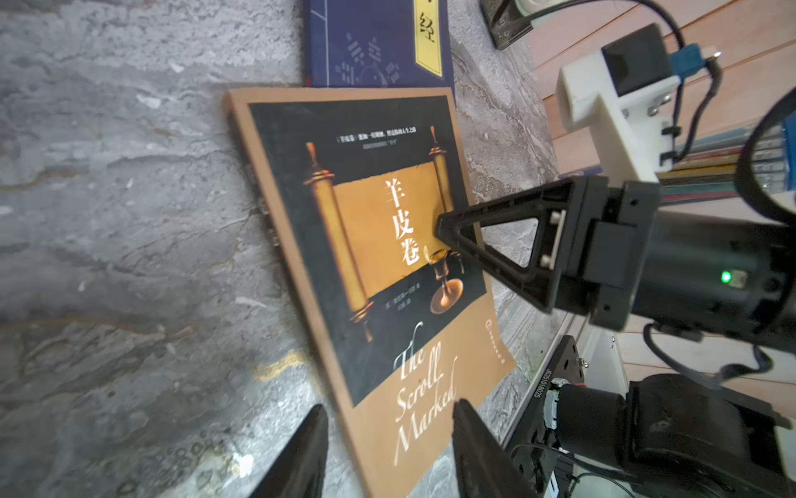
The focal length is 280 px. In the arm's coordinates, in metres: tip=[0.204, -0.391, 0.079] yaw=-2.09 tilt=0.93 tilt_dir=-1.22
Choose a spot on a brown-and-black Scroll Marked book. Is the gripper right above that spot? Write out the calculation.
Brown-and-black Scroll Marked book: at (357, 156)
Where the gripper would land: (311, 379)
Offset right in the picture ~ 0.011 m
Offset up in the picture ~ 0.111 m
Picture right, in the arm's axes = (cos(yaw), sin(yaw)) = (cos(-2.09), sin(-2.09)) = (-0.496, -0.868)
Picture up, in the arm's axes = (-sin(yaw), cos(yaw)) = (0.868, -0.496)
Move = offset right * picture right + offset up * picture up = 0.011 * (-0.496, -0.868) + 0.111 * (0.868, -0.496) = (0.091, -0.065) m
Target = tip + move = (0.204, -0.391) + (0.091, -0.065) = (0.295, -0.456) m
Length of the move = sqrt(0.091**2 + (-0.065)**2) = 0.112 m
Lined up (within 0.02 m)? 0.112 >= 0.02, so no
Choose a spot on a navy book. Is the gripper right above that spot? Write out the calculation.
Navy book: at (377, 44)
Where the gripper would land: (311, 379)
Offset right in the picture ~ 0.024 m
Offset up in the picture ~ 0.189 m
Picture right, in the arm's axes = (cos(yaw), sin(yaw)) = (cos(-2.09), sin(-2.09)) = (-0.496, -0.868)
Picture up, in the arm's axes = (-sin(yaw), cos(yaw)) = (0.868, -0.496)
Move = offset right * picture right + offset up * picture up = 0.024 * (-0.496, -0.868) + 0.189 * (0.868, -0.496) = (0.152, -0.115) m
Target = tip + move = (0.204, -0.391) + (0.152, -0.115) = (0.356, -0.506) m
Length of the move = sqrt(0.152**2 + (-0.115)**2) = 0.191 m
Lined up (within 0.02 m)? 0.191 >= 0.02, so no
